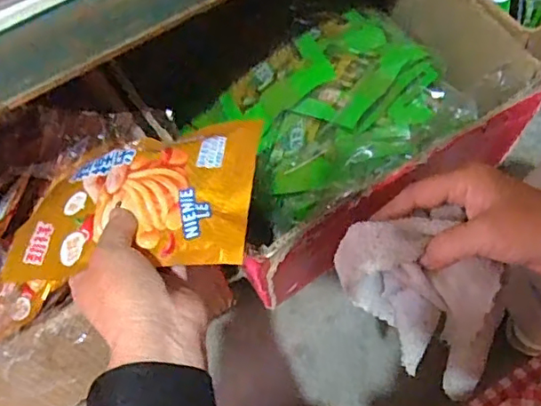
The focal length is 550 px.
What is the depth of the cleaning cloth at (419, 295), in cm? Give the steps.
Endpoints: (349, 227), (474, 390)
Physical span ≈ 15.1 cm
Span in pixels = √((474 − 349)² + (390 − 227)²) = 205 px
Distance from the camera = focal length × physical span / span in pixels = 550 × 15.1 / 205 = 40.5 cm
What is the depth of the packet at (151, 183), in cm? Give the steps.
Endpoints: (14, 234), (250, 204)
Physical span ≈ 16.1 cm
Span in pixels = √((250 − 14)² + (234 − 204)²) = 238 px
Distance from the camera = focal length × physical span / span in pixels = 550 × 16.1 / 238 = 37.2 cm
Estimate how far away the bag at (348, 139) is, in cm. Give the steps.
Endpoints: (248, 240), (472, 105)
Physical span ≈ 26.2 cm
Span in pixels = √((472 − 248)² + (240 − 105)²) = 262 px
Distance from the camera = focal length × physical span / span in pixels = 550 × 26.2 / 262 = 55.0 cm
